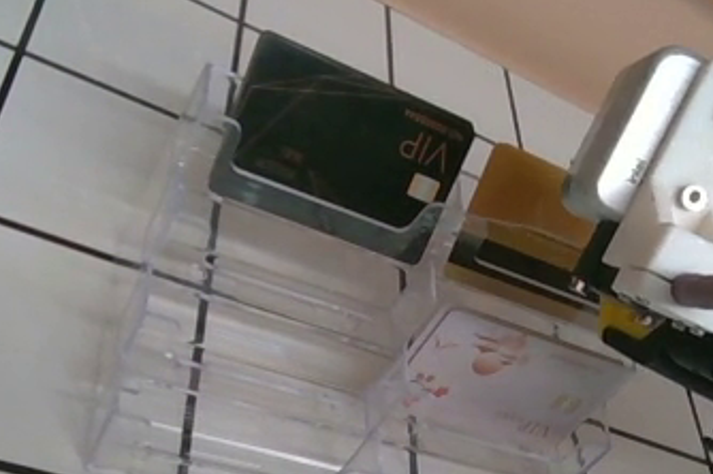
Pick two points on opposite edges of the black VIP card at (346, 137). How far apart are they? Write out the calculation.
Physical size ≈ 5.2 cm
Endpoints: (311, 225), (370, 78)
Size in pixels = √((370 - 311)² + (225 - 78)²) = 158 px
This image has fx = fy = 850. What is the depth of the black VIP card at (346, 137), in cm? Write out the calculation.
Distance from the camera = focal length × physical size / size in pixels = 850 × 5.2 / 158 = 28.0 cm
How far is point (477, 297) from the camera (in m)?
0.327
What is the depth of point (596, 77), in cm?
64.1
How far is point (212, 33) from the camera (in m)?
0.453
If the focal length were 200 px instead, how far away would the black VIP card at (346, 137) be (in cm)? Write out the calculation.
Distance from the camera = focal length × physical size / size in pixels = 200 × 5.2 / 158 = 6.6 cm
